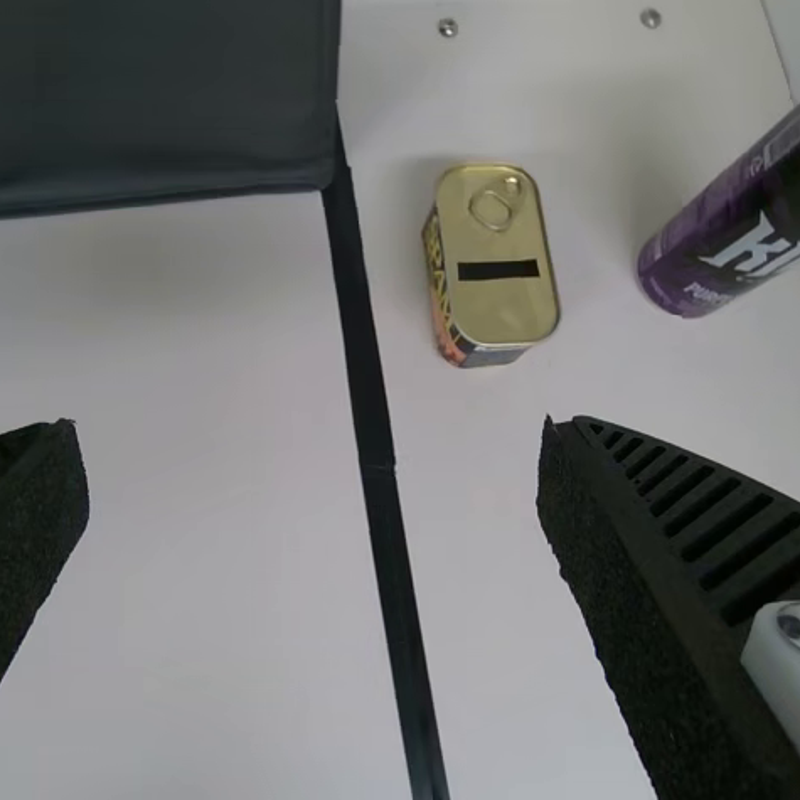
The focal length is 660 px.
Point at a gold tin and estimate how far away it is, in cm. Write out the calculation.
Position in the image: (484, 234)
Opposite edges: (430, 271), (547, 256)
Size in pixels = √((547 − 430)² + (271 − 256)²) = 118 px
Real size ≈ 6.0 cm
Depth = focal length × real size ÷ size in pixels = 660 × 6.0 ÷ 118 = 33.6 cm
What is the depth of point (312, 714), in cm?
32.0
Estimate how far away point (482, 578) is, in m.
0.34
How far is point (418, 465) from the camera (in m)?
0.35
